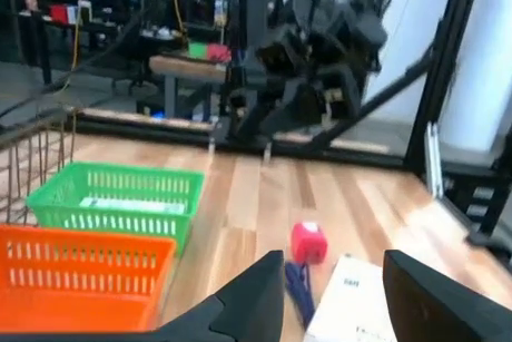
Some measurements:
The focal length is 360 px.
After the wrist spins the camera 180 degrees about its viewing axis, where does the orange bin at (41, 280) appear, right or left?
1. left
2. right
2
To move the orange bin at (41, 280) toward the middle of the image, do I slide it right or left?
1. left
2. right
2
